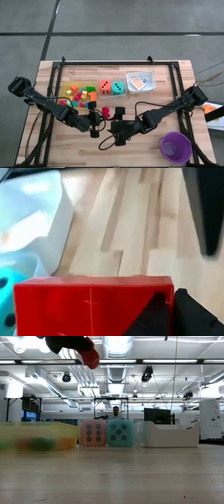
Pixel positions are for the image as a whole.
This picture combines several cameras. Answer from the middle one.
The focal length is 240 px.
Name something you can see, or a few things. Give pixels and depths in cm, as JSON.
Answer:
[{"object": "red block", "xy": [90, 311], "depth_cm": 10.2}]

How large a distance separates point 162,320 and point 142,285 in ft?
0.08

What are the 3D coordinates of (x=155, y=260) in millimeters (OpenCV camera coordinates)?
(68, 14, 362)

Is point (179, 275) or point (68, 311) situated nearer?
point (68, 311)

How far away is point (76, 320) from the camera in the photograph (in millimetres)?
103

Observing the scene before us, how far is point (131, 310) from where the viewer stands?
0.325ft

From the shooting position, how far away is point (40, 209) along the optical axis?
513 mm

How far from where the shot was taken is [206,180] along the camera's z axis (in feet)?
0.23

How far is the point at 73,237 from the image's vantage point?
0.46 meters

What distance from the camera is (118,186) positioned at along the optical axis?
1.706 ft

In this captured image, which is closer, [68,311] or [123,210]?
[68,311]

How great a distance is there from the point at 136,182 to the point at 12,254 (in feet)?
0.96

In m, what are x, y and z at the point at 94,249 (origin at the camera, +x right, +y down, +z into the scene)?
(-0.029, -0.004, 0.418)

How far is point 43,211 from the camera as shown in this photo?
0.51m

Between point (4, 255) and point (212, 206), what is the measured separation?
0.33 m

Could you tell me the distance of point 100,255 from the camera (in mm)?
404

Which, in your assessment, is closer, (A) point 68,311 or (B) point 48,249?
(A) point 68,311

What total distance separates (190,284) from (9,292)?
22.8cm
